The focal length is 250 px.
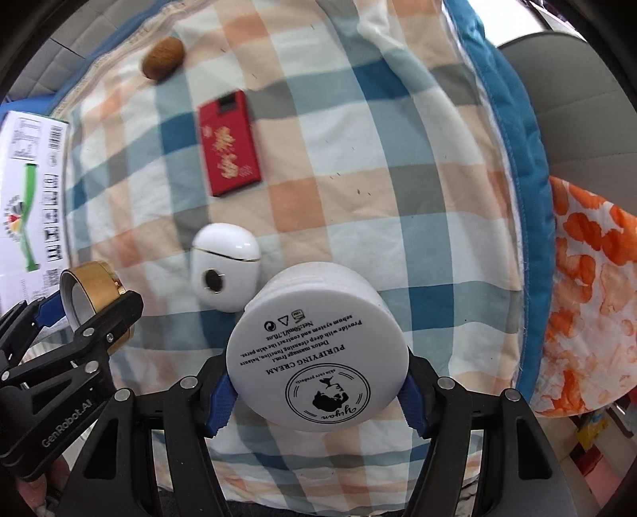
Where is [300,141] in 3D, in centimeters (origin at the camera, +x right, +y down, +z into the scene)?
(-0.9, -7.6, 13.0)

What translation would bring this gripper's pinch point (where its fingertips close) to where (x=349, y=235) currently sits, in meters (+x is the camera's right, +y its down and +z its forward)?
(0.018, -0.057, 0.011)

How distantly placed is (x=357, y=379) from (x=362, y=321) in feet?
0.082

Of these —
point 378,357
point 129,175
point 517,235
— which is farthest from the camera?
point 129,175

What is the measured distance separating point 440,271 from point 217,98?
0.606ft

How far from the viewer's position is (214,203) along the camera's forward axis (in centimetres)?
14.3

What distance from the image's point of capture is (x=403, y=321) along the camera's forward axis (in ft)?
0.484

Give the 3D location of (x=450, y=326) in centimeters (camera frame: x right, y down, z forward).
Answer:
(9.0, 3.7, 14.3)

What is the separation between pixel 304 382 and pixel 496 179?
15.9cm

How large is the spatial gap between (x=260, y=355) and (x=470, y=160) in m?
0.149

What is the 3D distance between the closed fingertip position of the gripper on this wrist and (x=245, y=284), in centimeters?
5.1

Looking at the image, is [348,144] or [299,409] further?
[348,144]

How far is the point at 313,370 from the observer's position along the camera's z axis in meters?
0.085

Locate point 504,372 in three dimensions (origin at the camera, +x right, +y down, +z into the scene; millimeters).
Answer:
(148, 80, 136)

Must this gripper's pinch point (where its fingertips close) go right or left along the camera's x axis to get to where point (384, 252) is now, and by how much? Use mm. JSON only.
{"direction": "right", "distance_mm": 39}

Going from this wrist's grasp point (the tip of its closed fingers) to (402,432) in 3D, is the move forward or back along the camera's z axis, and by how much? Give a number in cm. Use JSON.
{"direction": "forward", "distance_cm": 2.9}

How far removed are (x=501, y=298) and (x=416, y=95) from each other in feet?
0.461

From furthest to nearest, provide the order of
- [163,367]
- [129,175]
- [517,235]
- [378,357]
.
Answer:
[163,367]
[129,175]
[517,235]
[378,357]

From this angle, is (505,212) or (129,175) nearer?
(505,212)

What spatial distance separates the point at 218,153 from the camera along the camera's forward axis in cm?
13.2

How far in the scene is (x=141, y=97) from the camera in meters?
0.126

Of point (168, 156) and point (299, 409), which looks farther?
point (168, 156)

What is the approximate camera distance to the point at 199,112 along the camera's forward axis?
127 mm

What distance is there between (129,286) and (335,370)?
0.186 metres

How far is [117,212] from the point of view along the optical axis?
0.152 m

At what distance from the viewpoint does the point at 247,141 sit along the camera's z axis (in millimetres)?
128

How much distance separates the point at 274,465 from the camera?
19.0 cm
